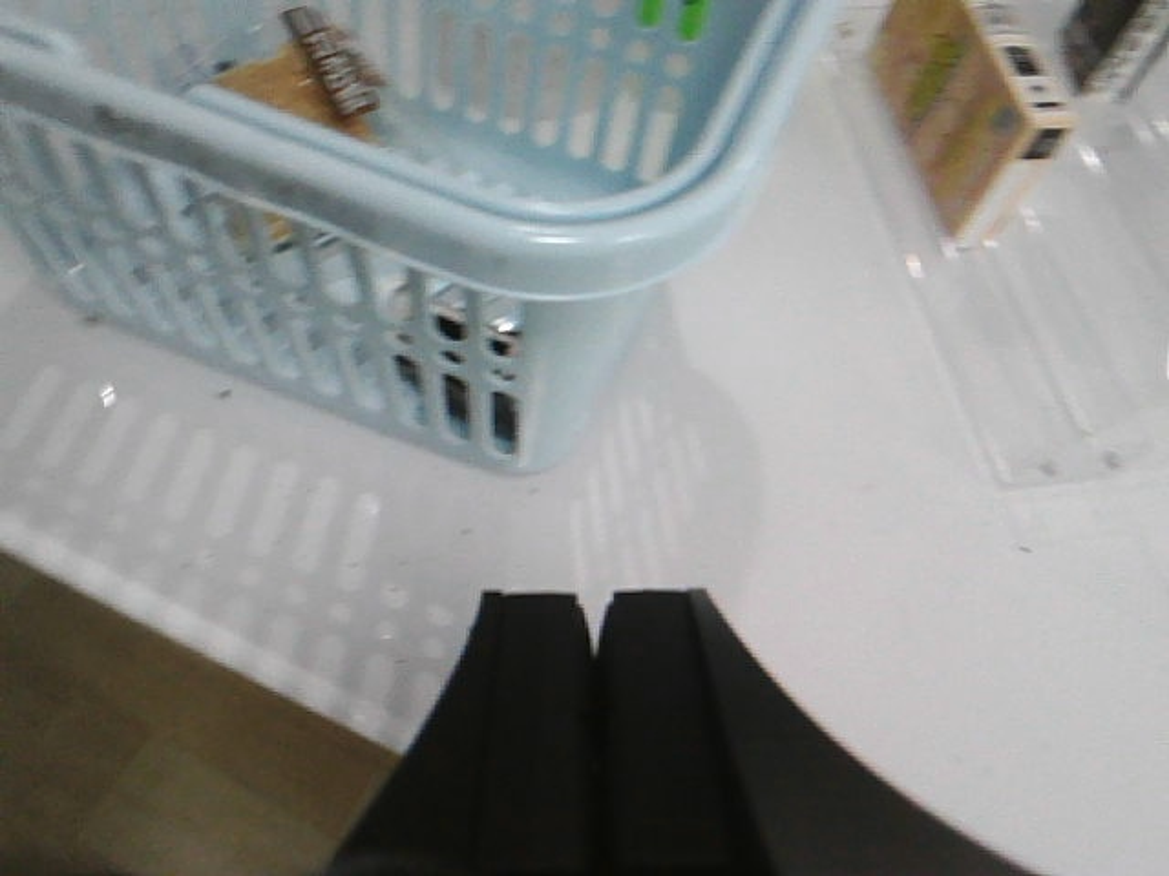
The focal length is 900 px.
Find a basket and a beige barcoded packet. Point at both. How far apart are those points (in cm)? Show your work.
Basket: at (517, 117), depth ≈ 46.0 cm
Beige barcoded packet: at (972, 92), depth ≈ 44.4 cm
Offset in the image plane ≈ 22.4 cm
Depth offset = 46.0 − 44.4 = 1.6 cm
Total distance = √(offset in the image plane² + depth offset²) = √(22.4² + 1.6²) = 22.5 cm
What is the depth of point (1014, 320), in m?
0.463
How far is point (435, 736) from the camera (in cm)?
8.5
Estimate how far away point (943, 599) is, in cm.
38.0
